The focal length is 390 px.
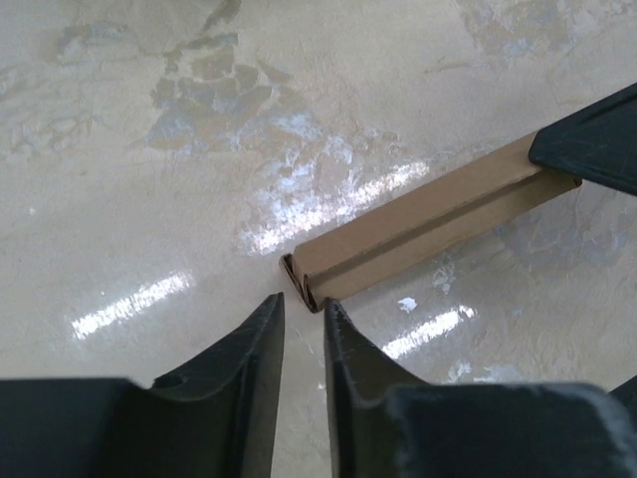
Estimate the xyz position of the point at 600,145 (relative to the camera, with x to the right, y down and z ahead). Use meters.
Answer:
(0.092, -0.032, 0.129)

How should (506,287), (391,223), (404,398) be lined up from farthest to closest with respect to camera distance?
(506,287) → (391,223) → (404,398)

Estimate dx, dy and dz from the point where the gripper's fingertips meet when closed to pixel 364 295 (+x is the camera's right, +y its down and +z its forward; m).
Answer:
(0.032, 0.007, 0.086)

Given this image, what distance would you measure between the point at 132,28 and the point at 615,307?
1.170 feet

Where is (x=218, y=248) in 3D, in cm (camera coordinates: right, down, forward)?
(-6.3, 0.4, 22.9)

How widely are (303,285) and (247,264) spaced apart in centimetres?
8.7

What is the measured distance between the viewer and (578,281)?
24.8cm

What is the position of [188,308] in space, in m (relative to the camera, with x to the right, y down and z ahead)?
(-0.079, 0.038, 0.223)

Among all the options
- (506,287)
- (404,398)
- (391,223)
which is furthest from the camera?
(506,287)

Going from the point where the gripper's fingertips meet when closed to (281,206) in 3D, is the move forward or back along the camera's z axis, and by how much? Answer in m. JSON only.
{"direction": "forward", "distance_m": 0.088}

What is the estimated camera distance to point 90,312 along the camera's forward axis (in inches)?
8.59

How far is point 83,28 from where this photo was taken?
240 mm

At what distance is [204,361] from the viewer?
83 millimetres

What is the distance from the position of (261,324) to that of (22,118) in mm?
223

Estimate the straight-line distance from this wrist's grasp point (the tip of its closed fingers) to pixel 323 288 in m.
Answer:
0.011

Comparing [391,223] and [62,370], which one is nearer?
[391,223]

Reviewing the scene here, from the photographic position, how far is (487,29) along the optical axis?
26.6 centimetres

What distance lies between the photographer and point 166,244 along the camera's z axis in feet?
0.745

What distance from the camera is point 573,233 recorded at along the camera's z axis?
0.252 meters

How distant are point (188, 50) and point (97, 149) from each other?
0.276 ft

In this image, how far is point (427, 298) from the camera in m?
0.237

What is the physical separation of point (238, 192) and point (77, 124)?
10.5cm

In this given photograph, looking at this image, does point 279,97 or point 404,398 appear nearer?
point 404,398

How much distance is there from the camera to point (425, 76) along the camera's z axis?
257 millimetres

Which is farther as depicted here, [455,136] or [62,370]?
[455,136]

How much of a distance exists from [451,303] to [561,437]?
21.6 centimetres

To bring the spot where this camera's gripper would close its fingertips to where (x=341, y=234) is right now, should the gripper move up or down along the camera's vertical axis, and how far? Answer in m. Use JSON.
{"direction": "up", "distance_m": 0.027}
